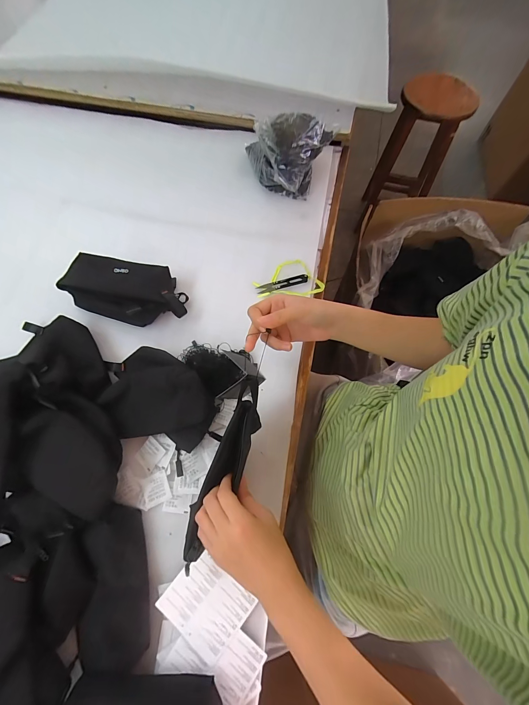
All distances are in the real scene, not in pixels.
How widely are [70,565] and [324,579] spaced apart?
0.352 metres

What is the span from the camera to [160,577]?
39.2 centimetres

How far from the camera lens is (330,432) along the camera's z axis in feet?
1.591

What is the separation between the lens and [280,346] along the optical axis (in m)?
0.360

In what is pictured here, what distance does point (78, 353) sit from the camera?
1.604 feet

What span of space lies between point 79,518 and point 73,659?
0.551 feet

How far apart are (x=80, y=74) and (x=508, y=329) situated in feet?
3.601

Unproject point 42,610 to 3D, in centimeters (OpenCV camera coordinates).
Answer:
(-26.6, 31.0, 34.8)

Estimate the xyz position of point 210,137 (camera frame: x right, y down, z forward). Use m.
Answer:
(-0.134, -0.537, 0.723)

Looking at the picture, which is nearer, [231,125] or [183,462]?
[183,462]

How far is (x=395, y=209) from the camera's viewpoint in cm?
91.9

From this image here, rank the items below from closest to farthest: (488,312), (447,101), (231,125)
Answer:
(488,312) < (231,125) < (447,101)

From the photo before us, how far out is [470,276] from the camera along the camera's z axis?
1070mm

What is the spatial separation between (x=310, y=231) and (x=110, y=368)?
0.485 meters

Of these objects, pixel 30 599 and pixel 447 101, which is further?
pixel 447 101

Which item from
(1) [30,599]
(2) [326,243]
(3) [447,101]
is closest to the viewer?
(1) [30,599]

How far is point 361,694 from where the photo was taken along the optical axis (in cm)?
25.5

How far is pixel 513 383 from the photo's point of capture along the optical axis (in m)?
0.226

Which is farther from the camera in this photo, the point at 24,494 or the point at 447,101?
the point at 447,101

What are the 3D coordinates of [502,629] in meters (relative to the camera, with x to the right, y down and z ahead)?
(0.164, 0.191, 0.200)

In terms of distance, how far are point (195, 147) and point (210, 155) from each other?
0.054 metres

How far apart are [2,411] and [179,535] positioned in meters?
0.290

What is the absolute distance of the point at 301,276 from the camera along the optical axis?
57.7 cm
